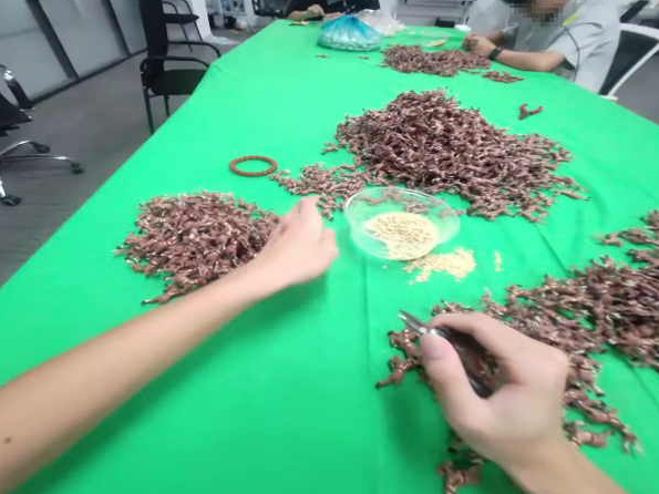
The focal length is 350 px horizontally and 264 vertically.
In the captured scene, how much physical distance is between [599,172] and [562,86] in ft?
2.401

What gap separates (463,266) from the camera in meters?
0.452

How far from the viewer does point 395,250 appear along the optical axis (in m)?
0.449

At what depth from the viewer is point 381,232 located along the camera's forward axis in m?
0.472

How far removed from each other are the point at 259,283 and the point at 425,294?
204 millimetres

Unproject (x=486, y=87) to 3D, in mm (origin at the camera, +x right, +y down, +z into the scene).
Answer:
(494, -667, 1054)

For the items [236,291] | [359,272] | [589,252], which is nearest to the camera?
[236,291]

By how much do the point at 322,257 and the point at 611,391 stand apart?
30.7 centimetres

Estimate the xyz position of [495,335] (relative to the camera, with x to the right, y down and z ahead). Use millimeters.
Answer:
(105, 73, 233)

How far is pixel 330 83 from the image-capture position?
3.239 feet

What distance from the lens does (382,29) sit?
5.201 ft

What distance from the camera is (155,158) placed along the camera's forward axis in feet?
1.947

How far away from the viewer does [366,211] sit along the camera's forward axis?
0.510m

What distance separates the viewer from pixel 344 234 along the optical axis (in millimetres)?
471

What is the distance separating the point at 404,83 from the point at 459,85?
0.178 metres

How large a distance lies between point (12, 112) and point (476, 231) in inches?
82.25

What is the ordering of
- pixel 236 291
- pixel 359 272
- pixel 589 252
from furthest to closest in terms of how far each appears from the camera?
pixel 589 252 > pixel 359 272 > pixel 236 291

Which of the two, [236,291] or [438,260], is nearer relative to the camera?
[236,291]

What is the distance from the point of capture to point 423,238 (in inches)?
17.78

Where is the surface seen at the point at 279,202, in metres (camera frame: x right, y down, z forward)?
(-0.076, -0.090, 0.519)

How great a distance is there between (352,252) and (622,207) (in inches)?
18.58

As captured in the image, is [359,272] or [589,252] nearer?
[359,272]
